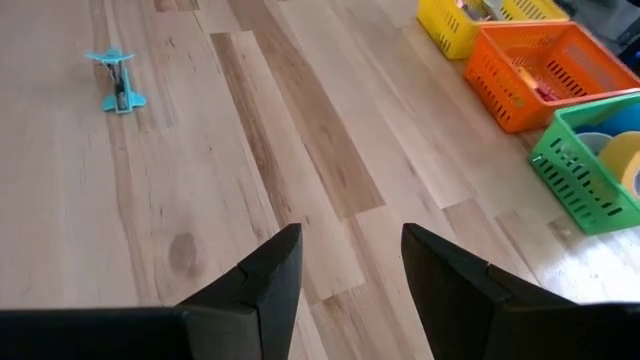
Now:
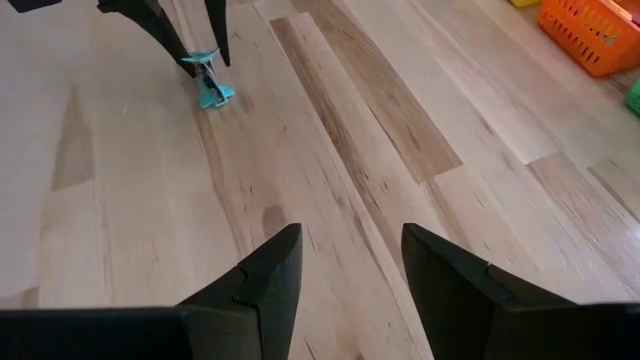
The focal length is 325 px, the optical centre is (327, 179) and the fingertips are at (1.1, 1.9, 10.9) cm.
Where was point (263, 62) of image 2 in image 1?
[196, 75]
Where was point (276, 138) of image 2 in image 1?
[199, 158]
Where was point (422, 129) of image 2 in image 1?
[350, 166]
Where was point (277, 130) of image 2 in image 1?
[201, 150]
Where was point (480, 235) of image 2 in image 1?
[392, 275]
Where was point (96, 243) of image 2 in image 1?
out of view
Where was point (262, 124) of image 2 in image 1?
[185, 141]
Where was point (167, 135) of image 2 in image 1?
[67, 138]
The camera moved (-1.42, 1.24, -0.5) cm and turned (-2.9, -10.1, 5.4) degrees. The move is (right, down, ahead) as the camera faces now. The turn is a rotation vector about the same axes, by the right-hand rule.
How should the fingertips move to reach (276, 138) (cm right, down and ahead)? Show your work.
Same point in image 1: (199, 158)
Lens distortion: small, but the parallax is too slight for a reliable depth
Depth by eye ~ 26.7 cm
Right of the camera = (x - centre x) * depth / focal length = (276 - 327) * 26.7 / 325 = -4.2 cm
Down from the camera = (y - centre y) * depth / focal length = (138 - 179) * 26.7 / 325 = -3.4 cm
Offset = (right, down, depth) - fingertips = (-4.2, -3.4, 26.7) - (1.1, 1.9, 10.9) = (-5.3, -5.3, 15.8) cm
Between the fingers? no
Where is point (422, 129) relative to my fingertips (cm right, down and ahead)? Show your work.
Same point in image 1: (350, 166)
Lens distortion: small
With the camera's turn undone = (350, 166) rotated by (2.9, 10.1, -5.4) degrees = (407, 144)
Parallax in x = 407 - 422 = -15 px
Pixels from centre = 407 - 327 = 80 px
Depth = (focal length * move right - pixels from centre * move ahead) / parallax = (325 * (-1.42) - 80 * (-0.5)) / (-15) = (-461.5 - (-40)) / (-15) = -421.5 / (-15) = 28.1 cm
Right of the camera = (x - centre x) * depth / focal length = (422 - 327) * 28.1 / 325 = 8.2 cm
Down from the camera = (y - centre y) * depth / focal length = (129 - 179) * 28.1 / 325 = -4.3 cm
Offset = (right, down, depth) - fingertips = (8.2, -4.3, 28.1) - (1.1, 1.9, 10.9) = (7.1, -6.2, 17.2) cm
Between the fingers? no
